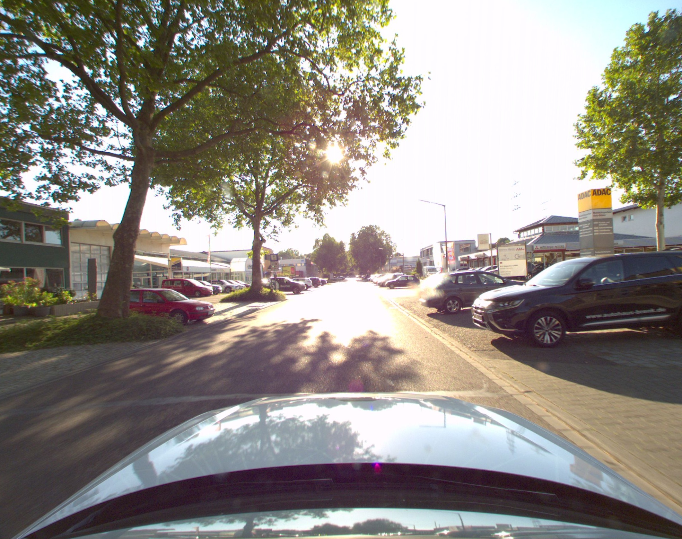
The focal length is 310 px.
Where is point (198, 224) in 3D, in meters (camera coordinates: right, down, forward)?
(-11.82, -3.65, 26.19)

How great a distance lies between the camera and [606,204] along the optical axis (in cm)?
1742

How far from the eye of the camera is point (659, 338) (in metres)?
5.71

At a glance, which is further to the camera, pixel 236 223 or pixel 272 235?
pixel 236 223

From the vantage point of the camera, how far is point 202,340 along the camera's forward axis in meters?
8.72

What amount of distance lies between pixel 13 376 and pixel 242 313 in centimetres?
1054

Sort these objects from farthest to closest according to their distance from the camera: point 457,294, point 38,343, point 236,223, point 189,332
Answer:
point 236,223 → point 457,294 → point 189,332 → point 38,343

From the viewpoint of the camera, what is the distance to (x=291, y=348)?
683 cm

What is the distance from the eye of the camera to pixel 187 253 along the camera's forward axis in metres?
59.0

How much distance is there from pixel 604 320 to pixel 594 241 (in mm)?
15419

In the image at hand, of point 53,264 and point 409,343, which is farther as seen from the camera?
point 53,264

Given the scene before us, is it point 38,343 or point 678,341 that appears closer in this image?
point 678,341

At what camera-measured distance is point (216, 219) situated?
2996cm

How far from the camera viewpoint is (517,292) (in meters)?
6.06

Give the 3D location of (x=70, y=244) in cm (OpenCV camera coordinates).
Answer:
(-1898, -167, 2236)

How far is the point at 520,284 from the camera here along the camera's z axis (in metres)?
7.21

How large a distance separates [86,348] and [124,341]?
35.9 inches

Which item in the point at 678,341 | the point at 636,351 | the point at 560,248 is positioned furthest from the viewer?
the point at 560,248

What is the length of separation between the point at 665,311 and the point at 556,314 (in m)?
1.80

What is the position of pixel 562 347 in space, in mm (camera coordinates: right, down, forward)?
(4123, 1432, 5672)

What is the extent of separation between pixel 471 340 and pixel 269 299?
18.2 m

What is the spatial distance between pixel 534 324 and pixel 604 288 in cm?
141

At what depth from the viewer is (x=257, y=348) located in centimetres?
697
